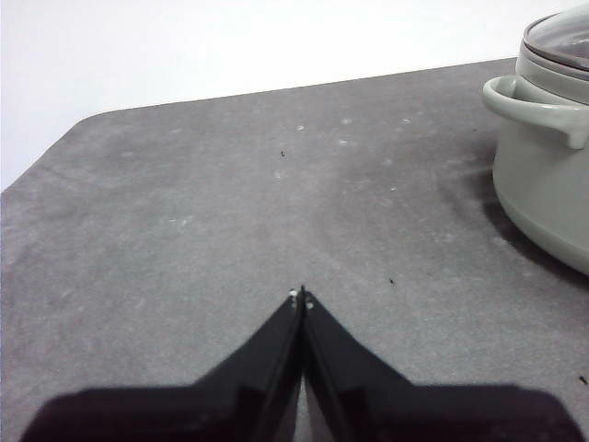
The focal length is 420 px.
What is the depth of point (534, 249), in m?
0.32
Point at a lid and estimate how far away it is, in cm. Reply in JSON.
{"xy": [557, 37], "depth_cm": 31.1}
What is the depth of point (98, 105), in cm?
75.3
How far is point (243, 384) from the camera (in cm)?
7.8
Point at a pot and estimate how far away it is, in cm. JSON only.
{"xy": [540, 168], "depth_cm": 27.3}
